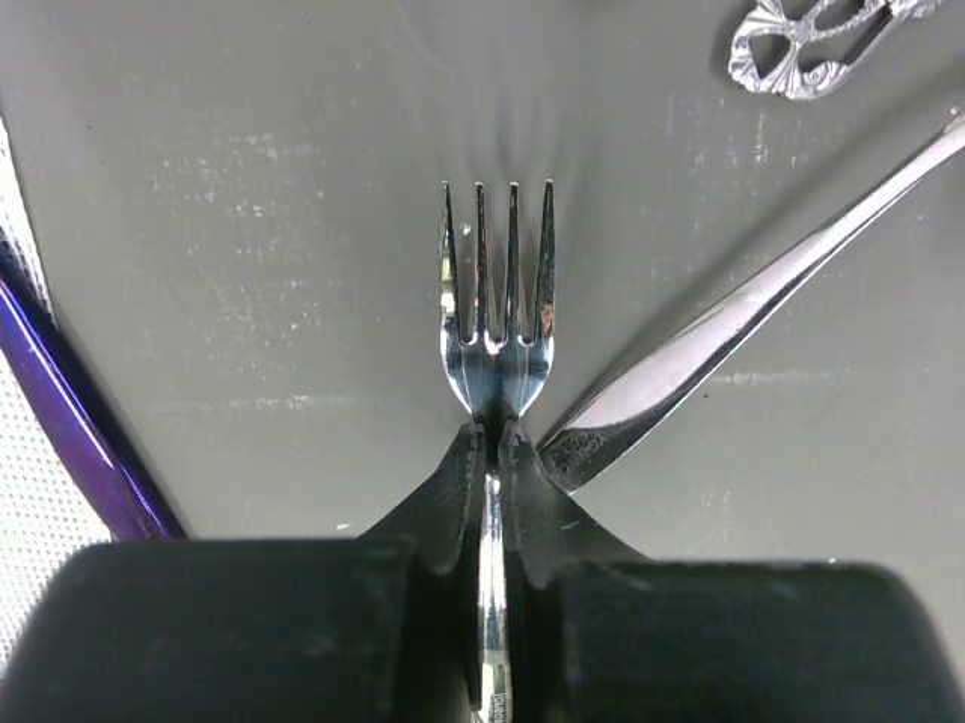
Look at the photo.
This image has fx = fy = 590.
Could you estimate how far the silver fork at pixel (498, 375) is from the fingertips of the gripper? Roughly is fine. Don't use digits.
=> two centimetres
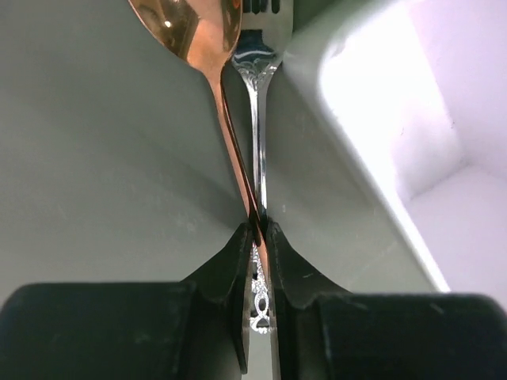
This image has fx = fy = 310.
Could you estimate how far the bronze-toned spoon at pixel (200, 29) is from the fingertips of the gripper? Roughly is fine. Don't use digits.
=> nine centimetres
